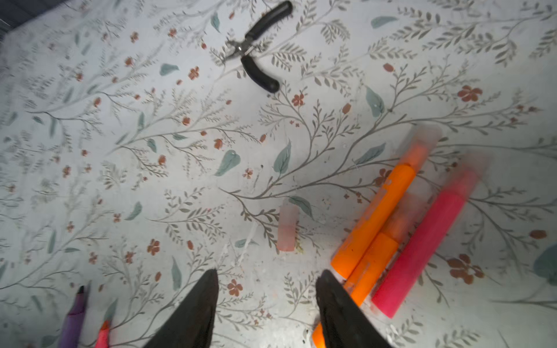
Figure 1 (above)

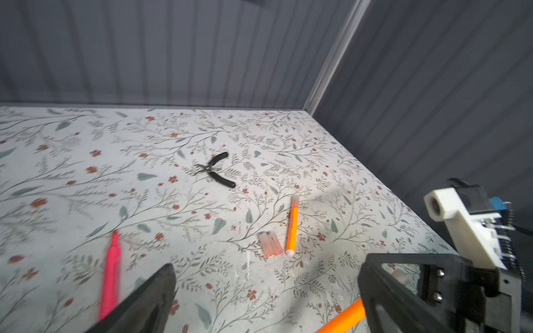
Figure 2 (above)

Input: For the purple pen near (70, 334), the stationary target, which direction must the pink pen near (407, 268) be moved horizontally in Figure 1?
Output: Left.
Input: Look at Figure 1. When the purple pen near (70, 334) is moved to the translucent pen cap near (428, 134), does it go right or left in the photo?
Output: Right.
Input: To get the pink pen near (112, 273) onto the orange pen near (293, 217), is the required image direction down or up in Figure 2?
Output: Up.
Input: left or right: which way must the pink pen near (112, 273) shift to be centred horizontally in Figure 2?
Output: Right.
